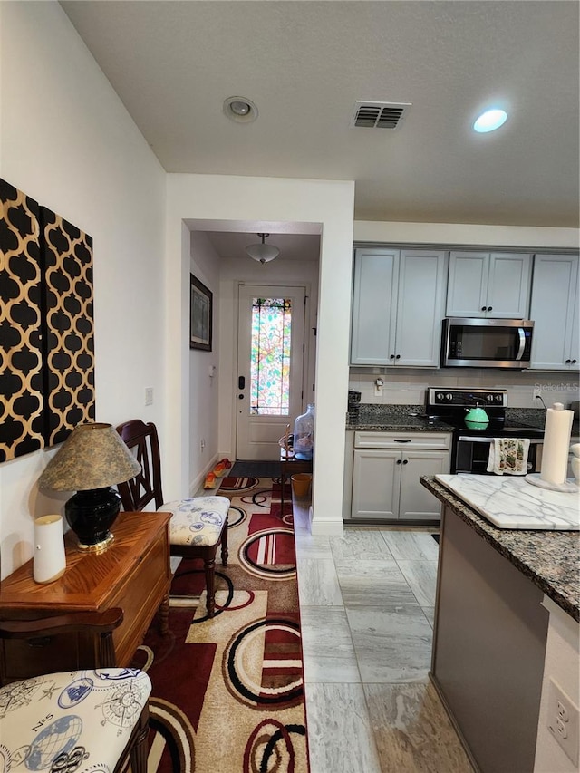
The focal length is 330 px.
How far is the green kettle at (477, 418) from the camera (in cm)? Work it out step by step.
Endpoints: (464, 418), (489, 418)
Real size ≈ 21.2 cm
Apparent size = 489 - 464 = 25 px
Depth = focal length · real size / apparent size = 330 · 21.2 / 25 = 279.8 cm
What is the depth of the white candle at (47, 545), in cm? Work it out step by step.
Endpoints: (49, 515), (49, 583)
Real size ≈ 20.8 cm
Apparent size = 583 - 515 = 68 px
Depth = focal length · real size / apparent size = 330 · 20.8 / 68 = 100.9 cm
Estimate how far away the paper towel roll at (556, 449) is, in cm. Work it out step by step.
Endpoints: (561, 404), (552, 485)
Real size ≈ 28.9 cm
Apparent size = √((561 - 552)² + (485 - 404)²) = 81 px
Depth = focal length · real size / apparent size = 330 · 28.9 / 81 = 117.7 cm
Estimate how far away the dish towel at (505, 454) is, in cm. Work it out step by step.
Endpoints: (488, 457), (528, 457)
Real size ≈ 16.5 cm
Apparent size = 528 - 488 = 40 px
Depth = focal length · real size / apparent size = 330 · 16.5 / 40 = 136.1 cm
